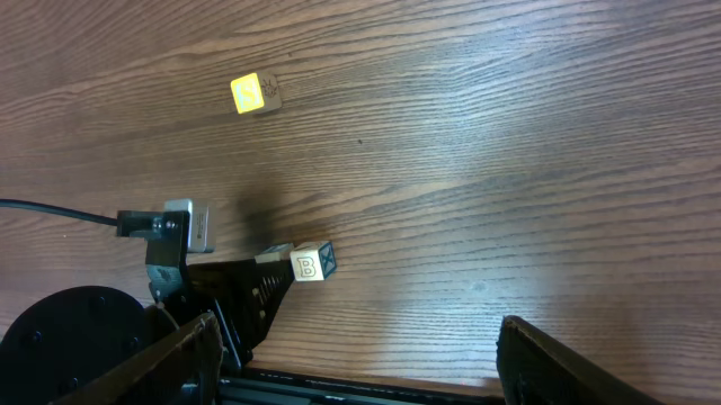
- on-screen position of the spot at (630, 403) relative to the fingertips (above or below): below
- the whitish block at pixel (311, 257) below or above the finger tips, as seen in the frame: above
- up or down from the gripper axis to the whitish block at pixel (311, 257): down
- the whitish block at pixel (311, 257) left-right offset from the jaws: 4.3 cm to the left
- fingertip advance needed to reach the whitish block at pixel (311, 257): 20.9 cm
